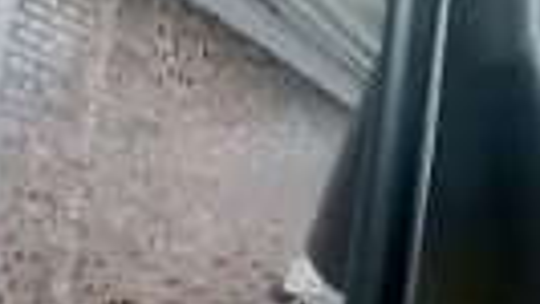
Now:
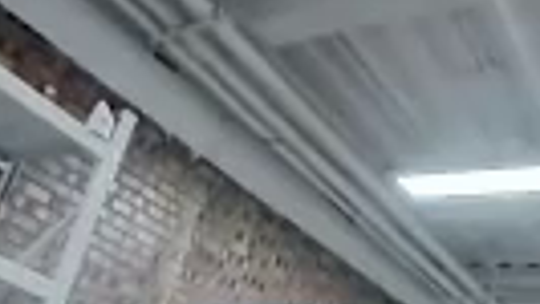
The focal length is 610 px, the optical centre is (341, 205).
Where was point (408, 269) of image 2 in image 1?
[334, 56]
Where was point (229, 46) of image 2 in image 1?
out of view
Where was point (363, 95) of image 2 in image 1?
out of view
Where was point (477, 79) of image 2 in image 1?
out of view
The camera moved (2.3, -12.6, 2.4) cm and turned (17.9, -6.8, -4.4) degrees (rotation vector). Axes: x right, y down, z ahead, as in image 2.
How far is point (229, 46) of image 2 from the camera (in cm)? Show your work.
Match in image 1: out of view, so can't triangulate
Depth by eye ≈ 235.5 cm
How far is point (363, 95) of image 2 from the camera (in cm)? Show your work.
Match in image 1: out of view, so can't triangulate
Depth by eye ≈ 316.0 cm
